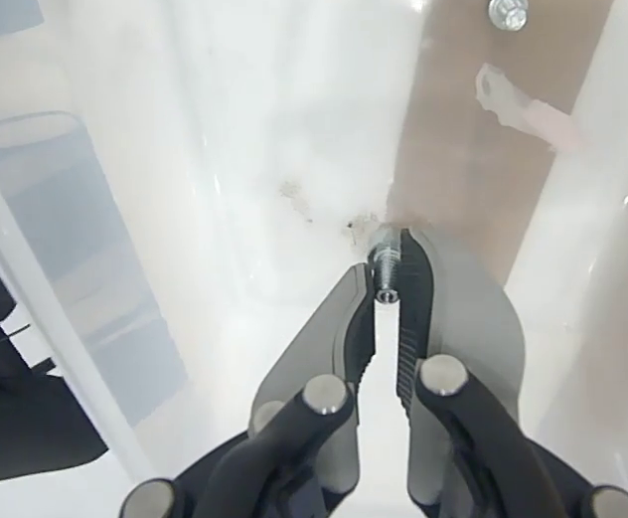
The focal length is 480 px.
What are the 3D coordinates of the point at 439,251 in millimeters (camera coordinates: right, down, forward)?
(32, -2, 114)

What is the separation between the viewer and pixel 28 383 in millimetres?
880

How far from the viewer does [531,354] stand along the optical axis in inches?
9.74

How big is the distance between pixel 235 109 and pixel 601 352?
8.03 inches

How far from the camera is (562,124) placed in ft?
0.56

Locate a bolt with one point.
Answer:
(383, 255)

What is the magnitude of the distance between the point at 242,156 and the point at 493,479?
0.16 m

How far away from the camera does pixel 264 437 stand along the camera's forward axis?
82 millimetres

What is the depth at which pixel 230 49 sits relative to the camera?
6.80 inches

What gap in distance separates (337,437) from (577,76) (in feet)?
0.50

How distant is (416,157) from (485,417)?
0.13 m

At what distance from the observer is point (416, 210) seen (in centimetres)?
20.3

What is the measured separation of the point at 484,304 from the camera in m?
0.10

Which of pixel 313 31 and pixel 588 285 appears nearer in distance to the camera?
pixel 313 31

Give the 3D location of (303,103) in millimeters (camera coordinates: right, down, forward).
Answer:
(-2, -59, 181)

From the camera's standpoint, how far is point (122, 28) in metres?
0.16

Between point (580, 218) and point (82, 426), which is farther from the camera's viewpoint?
point (82, 426)

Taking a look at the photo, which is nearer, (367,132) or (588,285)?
(367,132)
